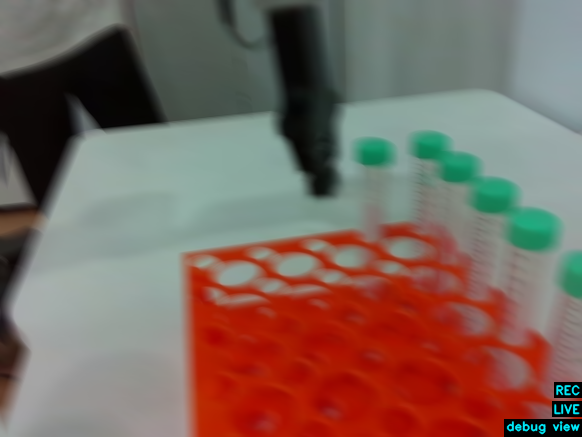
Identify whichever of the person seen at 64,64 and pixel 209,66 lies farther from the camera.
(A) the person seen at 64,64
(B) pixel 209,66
B
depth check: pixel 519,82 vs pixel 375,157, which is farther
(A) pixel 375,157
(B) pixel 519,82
B
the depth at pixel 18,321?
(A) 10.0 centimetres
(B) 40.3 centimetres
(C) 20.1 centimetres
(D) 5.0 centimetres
B
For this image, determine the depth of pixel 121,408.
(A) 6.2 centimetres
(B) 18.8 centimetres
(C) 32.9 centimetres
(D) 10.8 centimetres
C
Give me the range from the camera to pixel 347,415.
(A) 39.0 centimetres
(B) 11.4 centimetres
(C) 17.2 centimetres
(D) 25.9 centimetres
D
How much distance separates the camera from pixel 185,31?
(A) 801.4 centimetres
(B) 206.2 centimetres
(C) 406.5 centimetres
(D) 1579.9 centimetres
B
